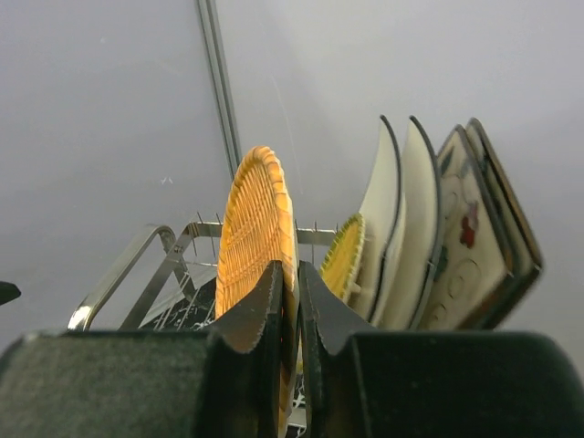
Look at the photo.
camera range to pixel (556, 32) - 373 mm.
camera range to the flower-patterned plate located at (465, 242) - 265 mm.
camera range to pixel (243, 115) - 841 mm.
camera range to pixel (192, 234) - 537 mm.
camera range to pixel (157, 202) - 841 mm.
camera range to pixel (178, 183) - 861 mm.
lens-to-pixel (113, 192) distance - 756 mm.
